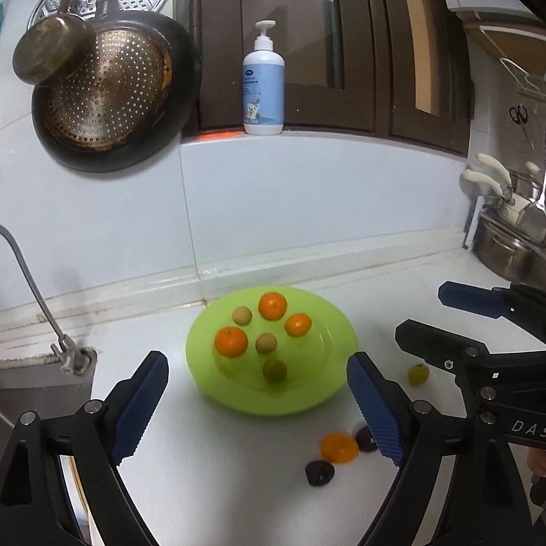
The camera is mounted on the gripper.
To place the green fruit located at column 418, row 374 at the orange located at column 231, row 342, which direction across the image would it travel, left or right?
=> left
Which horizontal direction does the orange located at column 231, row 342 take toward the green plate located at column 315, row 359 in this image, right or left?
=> right
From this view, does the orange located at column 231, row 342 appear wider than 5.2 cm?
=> No
